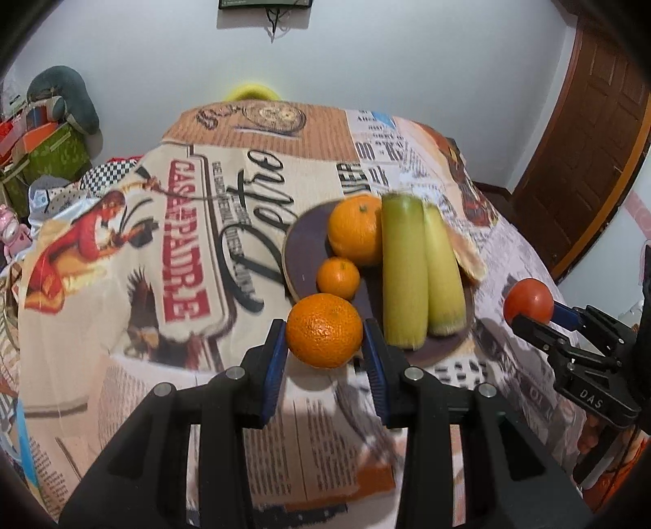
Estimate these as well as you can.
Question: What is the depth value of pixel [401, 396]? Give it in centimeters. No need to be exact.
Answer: ~7 cm

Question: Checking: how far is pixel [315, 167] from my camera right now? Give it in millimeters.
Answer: ~368 mm

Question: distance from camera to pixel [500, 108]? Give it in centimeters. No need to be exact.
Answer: ~116 cm

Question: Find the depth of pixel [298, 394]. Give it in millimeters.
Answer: ~155 mm

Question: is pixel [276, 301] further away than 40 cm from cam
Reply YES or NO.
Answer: NO

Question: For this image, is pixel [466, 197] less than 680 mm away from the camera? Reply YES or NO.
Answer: YES

